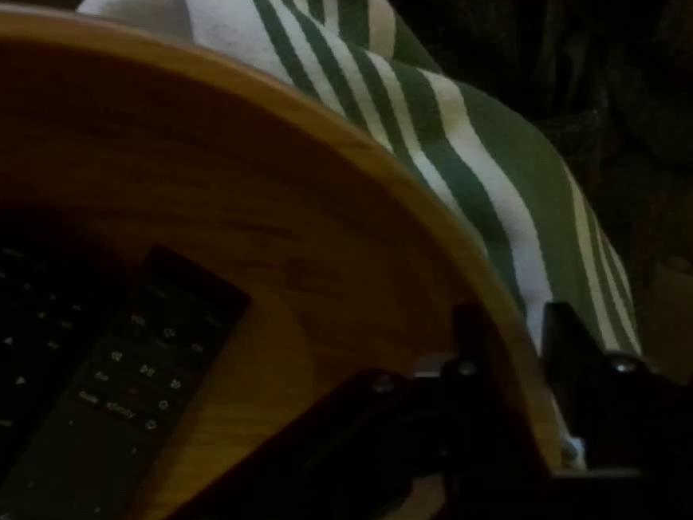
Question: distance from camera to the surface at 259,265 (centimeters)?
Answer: 23.9

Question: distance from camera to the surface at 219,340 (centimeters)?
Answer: 25.4

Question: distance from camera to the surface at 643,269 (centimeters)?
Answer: 37.2

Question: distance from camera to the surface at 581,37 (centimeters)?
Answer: 32.9

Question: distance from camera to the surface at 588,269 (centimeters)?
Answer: 25.9

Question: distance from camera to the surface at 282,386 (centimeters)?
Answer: 26.6

